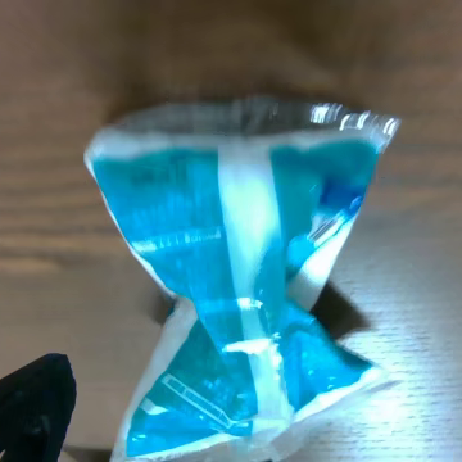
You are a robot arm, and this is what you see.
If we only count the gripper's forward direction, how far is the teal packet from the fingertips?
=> 67 mm
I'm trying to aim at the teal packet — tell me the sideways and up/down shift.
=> left by 4 mm / up by 25 mm
